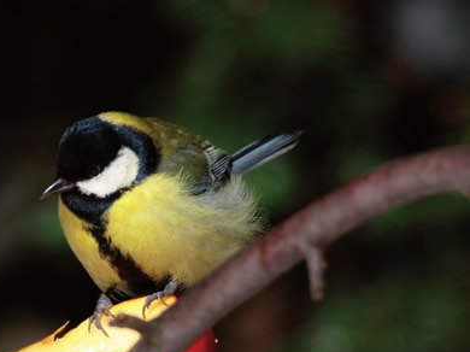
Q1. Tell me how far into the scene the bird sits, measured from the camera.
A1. Estimated at 52.0 cm.

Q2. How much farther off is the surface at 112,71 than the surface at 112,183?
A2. That's about 10.0 cm.

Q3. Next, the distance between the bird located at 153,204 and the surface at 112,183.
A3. 1.8 cm or so.

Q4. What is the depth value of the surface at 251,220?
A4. Maybe 53.4 cm.

